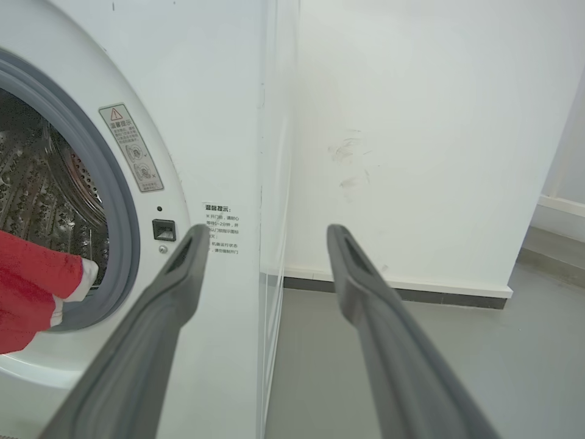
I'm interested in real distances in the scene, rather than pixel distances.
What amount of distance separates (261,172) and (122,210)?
151 mm

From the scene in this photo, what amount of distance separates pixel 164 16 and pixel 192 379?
36.7cm

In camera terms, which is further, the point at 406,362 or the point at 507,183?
the point at 507,183

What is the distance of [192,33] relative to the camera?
20.5 cm

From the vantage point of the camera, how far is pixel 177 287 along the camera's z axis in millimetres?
81

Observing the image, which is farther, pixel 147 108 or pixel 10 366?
pixel 10 366

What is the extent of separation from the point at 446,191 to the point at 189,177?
2.617 feet

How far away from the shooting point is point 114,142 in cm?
25.9

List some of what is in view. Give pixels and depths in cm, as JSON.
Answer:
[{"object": "white wall", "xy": [423, 134], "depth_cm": 81.1}]

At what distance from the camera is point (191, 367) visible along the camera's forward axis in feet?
1.116

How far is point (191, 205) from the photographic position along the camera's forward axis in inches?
10.11

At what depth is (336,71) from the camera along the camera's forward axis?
2.509 ft

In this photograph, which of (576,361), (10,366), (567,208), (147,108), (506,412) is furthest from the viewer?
(567,208)

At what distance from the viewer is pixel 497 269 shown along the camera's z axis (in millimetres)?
935

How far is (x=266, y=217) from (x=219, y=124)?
0.307 ft

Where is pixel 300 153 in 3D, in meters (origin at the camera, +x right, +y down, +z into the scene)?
(0.020, -0.184, 0.840)

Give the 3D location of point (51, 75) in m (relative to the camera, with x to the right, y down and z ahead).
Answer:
(-0.210, -0.126, 0.237)

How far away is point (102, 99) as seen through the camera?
0.801ft
